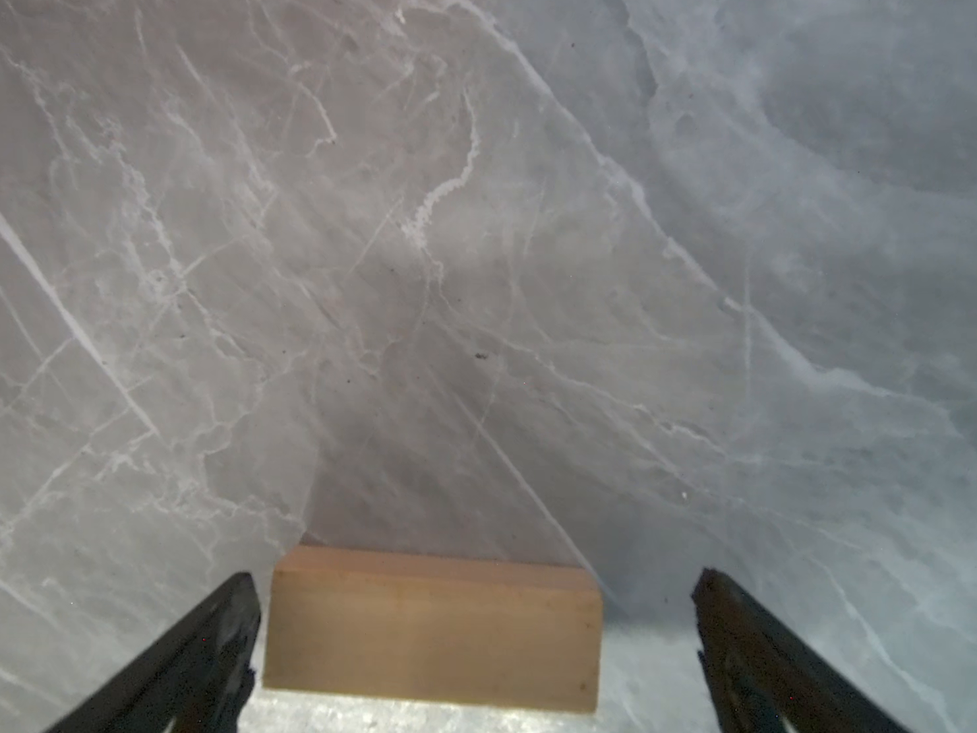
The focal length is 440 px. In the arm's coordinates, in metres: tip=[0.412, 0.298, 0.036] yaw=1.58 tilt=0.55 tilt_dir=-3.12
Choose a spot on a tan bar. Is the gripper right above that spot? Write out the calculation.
Tan bar: pixel (384, 625)
Going straight down, the gripper lands at: (472, 582)
Offset right in the picture ≈ -0.020 m
Offset up in the picture ≈ -0.009 m
Picture right, in the arm's axes = (cos(yaw), sin(yaw)) = (cos(1.58), sin(1.58)) = (-0.009, 1.000)
Picture up, in the arm's axes = (-sin(yaw), cos(yaw)) = (-1.000, -0.009)
Move = offset right * picture right + offset up * picture up = -0.020 * (-0.009, 1.000) + (-0.009) * (-1.000, -0.009) = (0.009, -0.020) m
New position = tip + move = (0.412, 0.298) + (0.009, -0.020) = (0.421, 0.278) m
Distance to move = sqrt(0.009^2 + (-0.020)^2) = 0.022 m
Lined up (within 0.02 m)? 0.022 >= 0.02, so no
